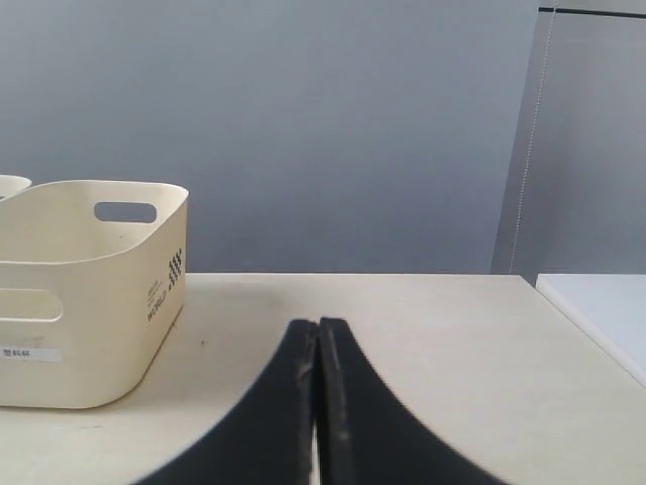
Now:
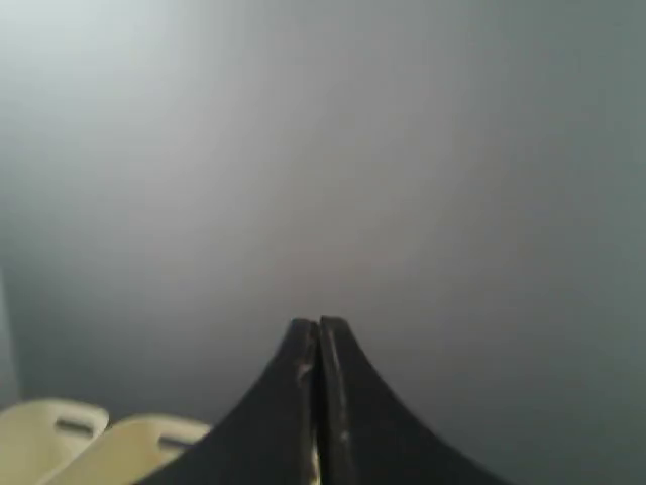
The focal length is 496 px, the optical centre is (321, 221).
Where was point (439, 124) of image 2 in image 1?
out of view
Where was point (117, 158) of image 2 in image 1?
out of view
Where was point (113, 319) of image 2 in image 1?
out of view
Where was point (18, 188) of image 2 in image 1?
out of view
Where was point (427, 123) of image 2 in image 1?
out of view
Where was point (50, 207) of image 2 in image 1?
out of view
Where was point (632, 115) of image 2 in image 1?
out of view
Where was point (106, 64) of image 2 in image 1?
out of view
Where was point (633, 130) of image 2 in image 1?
out of view
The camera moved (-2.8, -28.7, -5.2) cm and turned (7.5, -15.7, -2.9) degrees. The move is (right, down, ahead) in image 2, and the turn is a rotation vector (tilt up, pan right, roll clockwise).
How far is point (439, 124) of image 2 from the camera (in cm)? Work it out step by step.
In image 1: out of view, so can't triangulate
Depth ~ 73.0 cm
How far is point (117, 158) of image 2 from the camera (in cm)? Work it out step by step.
In image 1: out of view, so can't triangulate
Depth ~ 86.1 cm
